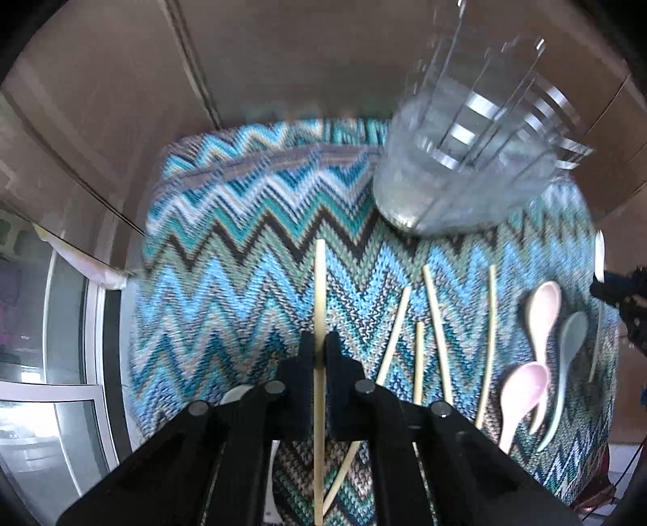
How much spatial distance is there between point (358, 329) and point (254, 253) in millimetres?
96

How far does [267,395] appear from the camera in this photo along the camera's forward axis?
0.243 feet

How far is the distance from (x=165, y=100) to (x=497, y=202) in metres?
0.32

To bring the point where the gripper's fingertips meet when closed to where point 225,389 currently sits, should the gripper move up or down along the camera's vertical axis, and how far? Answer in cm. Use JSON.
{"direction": "down", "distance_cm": 4.8}

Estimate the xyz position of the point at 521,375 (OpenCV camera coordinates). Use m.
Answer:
(0.163, 0.083, 0.138)

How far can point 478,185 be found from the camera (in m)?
0.12

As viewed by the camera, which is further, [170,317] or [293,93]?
[293,93]

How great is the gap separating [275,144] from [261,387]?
22.3 centimetres

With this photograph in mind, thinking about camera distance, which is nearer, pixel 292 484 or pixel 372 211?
pixel 292 484

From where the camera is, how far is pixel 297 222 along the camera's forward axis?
19.4cm

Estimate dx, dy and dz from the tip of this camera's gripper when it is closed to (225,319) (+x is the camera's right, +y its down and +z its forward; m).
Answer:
(-0.069, -0.001, 0.040)

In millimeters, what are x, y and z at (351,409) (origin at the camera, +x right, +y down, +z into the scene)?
(10, 46, 73)

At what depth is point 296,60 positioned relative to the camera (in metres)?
0.17

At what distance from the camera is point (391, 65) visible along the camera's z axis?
0.558 ft

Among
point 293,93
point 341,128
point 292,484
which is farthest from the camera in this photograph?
point 341,128

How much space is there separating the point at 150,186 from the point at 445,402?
42.3 cm

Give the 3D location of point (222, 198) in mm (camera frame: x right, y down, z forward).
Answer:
(-87, -66, 201)

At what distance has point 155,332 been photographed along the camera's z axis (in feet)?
0.54

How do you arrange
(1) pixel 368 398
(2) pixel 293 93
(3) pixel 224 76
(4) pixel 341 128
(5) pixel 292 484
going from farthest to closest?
1. (4) pixel 341 128
2. (2) pixel 293 93
3. (3) pixel 224 76
4. (5) pixel 292 484
5. (1) pixel 368 398

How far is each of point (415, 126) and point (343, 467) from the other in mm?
221

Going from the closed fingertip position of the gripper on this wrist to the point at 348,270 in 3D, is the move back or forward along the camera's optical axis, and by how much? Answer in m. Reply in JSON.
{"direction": "forward", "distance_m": 0.052}

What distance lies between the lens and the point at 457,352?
6.44 inches

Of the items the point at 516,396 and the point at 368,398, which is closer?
the point at 368,398

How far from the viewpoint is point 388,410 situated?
0.07 m

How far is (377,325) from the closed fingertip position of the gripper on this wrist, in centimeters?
5.8

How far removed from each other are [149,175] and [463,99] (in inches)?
14.84

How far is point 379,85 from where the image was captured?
0.20 m
